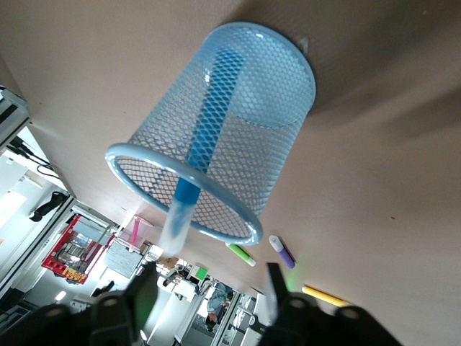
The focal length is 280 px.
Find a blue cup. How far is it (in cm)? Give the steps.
Location: (252, 108)
Endpoints: (166, 93), (272, 187)
Size in the image = sqrt((272 - 166)**2 + (187 - 93)**2) = 142 px
Physical size ~ 7.3 cm
Distance = focal length * physical size / size in the image = 280 * 7.3 / 142 = 14.4 cm
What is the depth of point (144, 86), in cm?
25.3
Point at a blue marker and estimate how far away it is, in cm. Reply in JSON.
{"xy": [205, 147], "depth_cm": 12.5}
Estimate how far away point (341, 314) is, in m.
0.10
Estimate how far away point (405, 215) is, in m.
0.23
